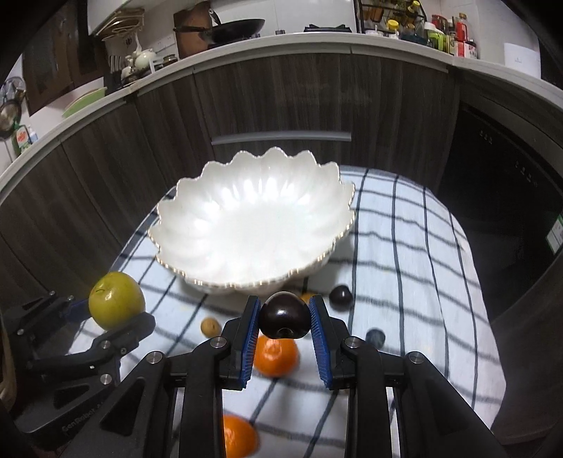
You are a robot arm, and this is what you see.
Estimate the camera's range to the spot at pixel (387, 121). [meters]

0.631

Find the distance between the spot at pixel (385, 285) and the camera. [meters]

0.238

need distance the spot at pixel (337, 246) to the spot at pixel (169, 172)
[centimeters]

107.1

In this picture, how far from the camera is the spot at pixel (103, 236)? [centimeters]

70.3

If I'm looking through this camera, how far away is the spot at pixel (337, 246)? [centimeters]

29.1

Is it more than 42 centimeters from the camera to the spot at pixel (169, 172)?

Yes

